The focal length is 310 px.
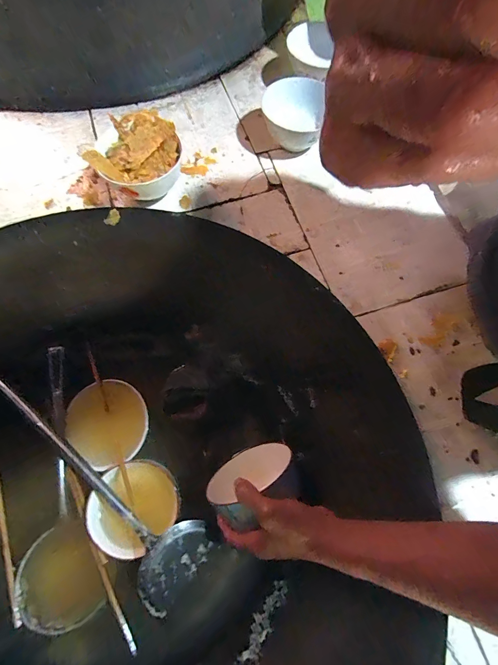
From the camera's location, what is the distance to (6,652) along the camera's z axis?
40.5 centimetres

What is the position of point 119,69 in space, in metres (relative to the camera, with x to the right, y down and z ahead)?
(-0.230, -0.468, 0.556)

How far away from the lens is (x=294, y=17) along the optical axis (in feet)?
2.17

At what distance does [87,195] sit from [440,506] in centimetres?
64.4

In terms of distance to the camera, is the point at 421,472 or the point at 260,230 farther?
the point at 260,230

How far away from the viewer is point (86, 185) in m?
0.51

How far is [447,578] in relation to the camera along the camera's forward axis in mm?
255

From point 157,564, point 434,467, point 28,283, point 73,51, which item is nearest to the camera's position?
point 434,467

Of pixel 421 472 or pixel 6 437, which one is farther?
pixel 6 437

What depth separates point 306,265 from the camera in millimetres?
465

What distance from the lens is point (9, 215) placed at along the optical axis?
1.581ft

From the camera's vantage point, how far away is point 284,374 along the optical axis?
19.59 inches

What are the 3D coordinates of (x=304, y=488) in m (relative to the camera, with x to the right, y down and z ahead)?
(0.073, 0.204, 0.410)

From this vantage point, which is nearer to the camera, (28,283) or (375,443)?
(375,443)

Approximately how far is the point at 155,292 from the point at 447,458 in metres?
0.48

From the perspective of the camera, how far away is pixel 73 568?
454mm

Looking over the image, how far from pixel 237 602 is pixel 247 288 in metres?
0.45

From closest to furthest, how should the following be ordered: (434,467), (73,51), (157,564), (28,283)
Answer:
(434,467), (157,564), (28,283), (73,51)

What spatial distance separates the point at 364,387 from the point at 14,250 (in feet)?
1.82

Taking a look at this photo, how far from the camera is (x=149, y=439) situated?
0.49 metres

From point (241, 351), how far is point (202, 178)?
293 millimetres

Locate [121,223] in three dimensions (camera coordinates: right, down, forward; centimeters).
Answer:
(-19.3, -16.6, 47.3)

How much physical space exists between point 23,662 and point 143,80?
89.9 cm
